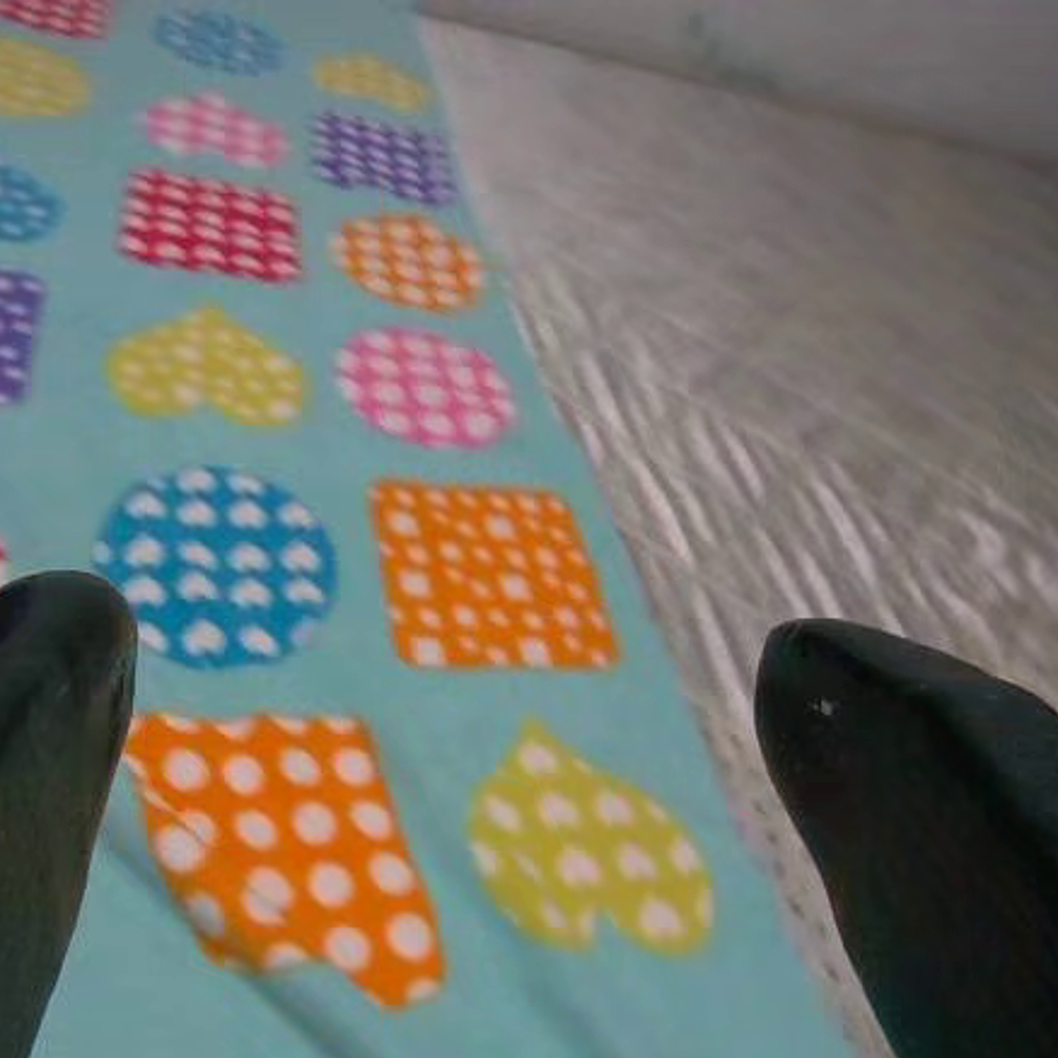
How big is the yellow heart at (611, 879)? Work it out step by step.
Physical span ≈ 12.3 cm
Edges: (479, 793), (705, 941)
Span in pixels = √((705 − 479)² + (941 − 793)²) = 270 px
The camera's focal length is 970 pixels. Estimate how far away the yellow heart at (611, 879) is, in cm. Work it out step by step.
Depth = focal length × physical span ÷ span in pixels = 970 × 12.3 ÷ 270 = 44.2 cm
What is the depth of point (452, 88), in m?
1.037
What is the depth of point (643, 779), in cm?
49.7
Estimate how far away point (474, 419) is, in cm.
66.1
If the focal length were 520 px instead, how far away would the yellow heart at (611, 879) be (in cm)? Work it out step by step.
Depth = focal length × physical span ÷ span in pixels = 520 × 12.3 ÷ 270 = 23.7 cm
